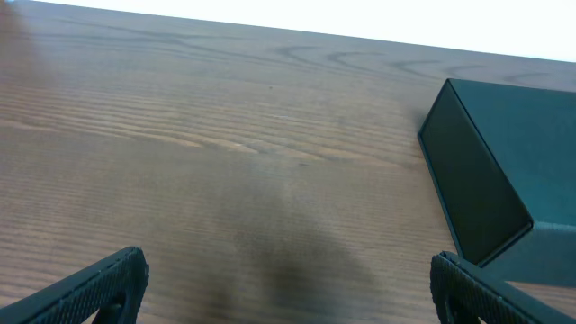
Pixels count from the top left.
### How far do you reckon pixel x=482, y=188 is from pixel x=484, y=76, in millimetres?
361 mm.

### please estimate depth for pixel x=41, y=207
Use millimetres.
251 mm.

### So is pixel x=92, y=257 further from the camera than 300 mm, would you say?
Nope.

